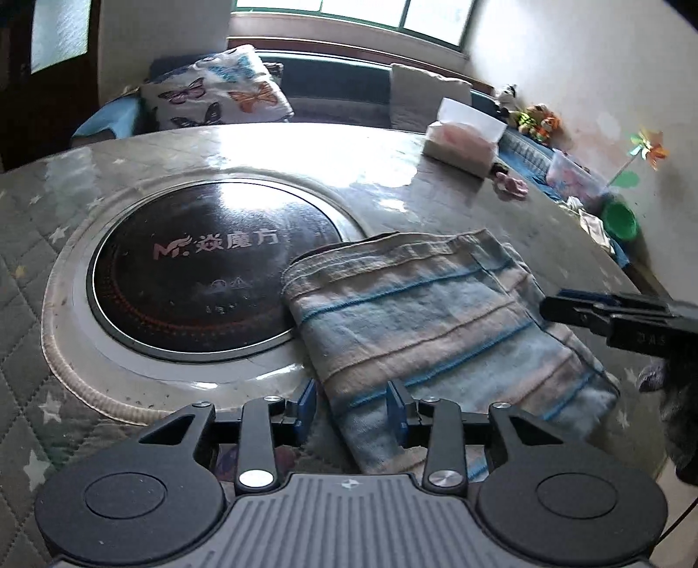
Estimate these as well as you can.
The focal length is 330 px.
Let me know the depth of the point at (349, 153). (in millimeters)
Approximately 448 millimetres.

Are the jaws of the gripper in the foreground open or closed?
The jaws of the gripper are open.

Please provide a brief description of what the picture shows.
A black gripper is positioned before a striped cloth on a table with a round dark panel, while cushions and assorted household items appear in the background.

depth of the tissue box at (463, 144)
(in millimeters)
Approximately 478 millimetres.

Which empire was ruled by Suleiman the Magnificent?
The Ottoman Empire

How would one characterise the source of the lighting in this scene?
Daylight from a window

